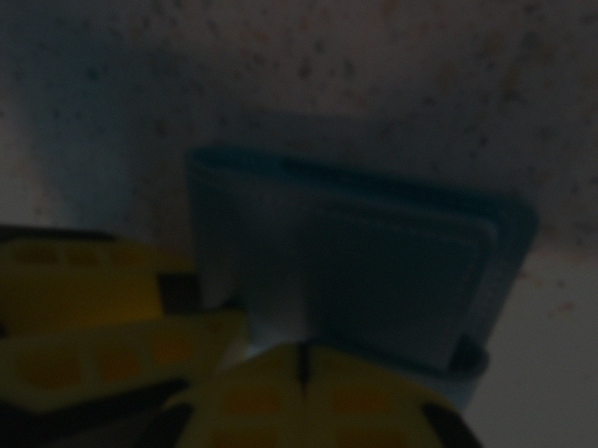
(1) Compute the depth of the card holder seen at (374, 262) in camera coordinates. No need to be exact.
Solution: About 78 mm.
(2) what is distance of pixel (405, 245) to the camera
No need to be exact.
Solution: About 74 mm.
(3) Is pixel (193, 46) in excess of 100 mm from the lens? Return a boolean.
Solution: False
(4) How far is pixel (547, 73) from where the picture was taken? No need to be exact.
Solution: About 65 mm.
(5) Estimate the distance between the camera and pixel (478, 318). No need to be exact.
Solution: About 87 mm.
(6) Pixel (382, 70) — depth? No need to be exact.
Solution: About 75 mm.
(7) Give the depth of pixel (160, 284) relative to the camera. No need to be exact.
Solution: About 108 mm.
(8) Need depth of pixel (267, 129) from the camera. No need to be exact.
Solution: About 90 mm.
